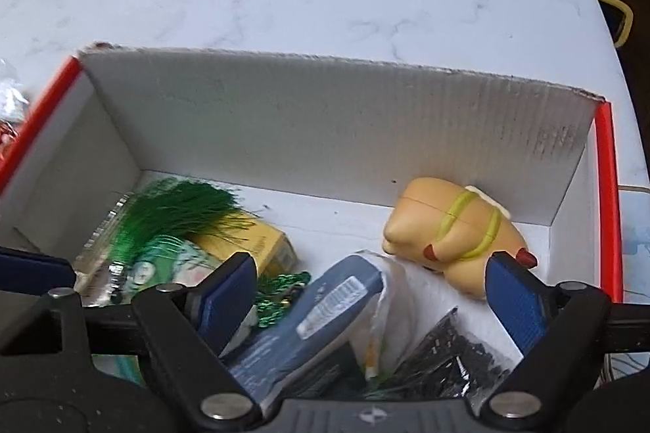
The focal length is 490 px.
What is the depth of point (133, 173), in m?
0.311
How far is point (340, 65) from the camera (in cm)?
21.5
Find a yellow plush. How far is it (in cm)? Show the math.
Location: (443, 226)
Edges: (444, 276), (485, 196)
Size in the image = sqrt((485 - 444)^2 + (276 - 196)^2) = 90 px
True size: about 4.4 cm
Distance from the camera = focal length * true size / size in the image = 490 * 4.4 / 90 = 24.0 cm
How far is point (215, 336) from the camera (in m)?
0.098
